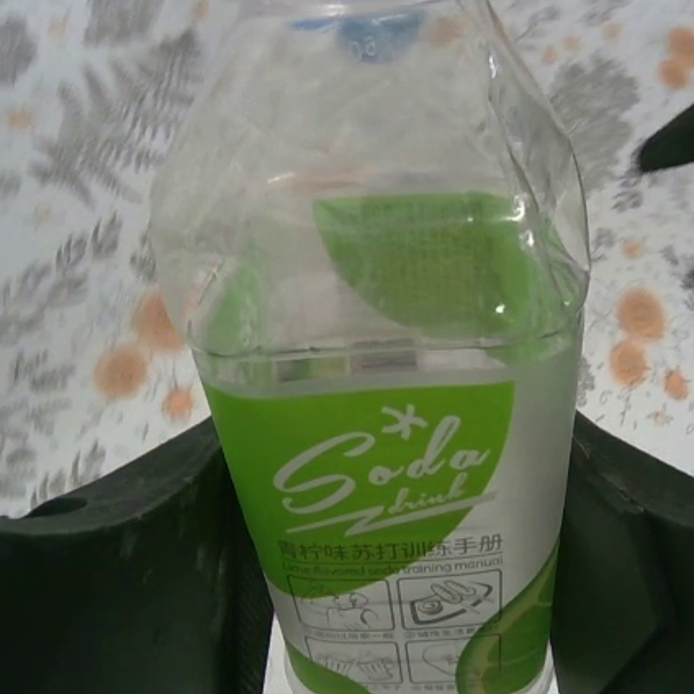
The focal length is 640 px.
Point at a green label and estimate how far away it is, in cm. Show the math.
Location: (387, 468)
Opposite edges: (237, 491), (488, 488)
Size in pixels = √((488 − 237)² + (491 − 488)²) = 251 px
Physical size ≈ 3.5 cm
Distance from the camera = focal length × physical size / size in pixels = 640 × 3.5 / 251 = 8.9 cm
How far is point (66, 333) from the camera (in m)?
0.37
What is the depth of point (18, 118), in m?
0.41
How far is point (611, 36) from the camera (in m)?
0.56
